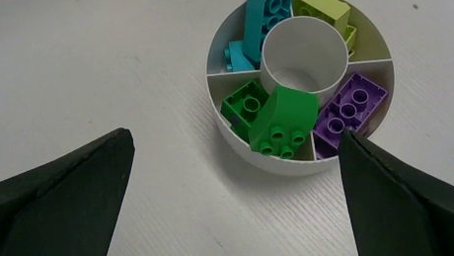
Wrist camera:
If the gripper needs to reach the central cup, does it go right or left from the camera's viewpoint?
Answer: Right
For the central cup to be kept by the crop, which half of the frame should be trimmed off, right or left?
Answer: Left
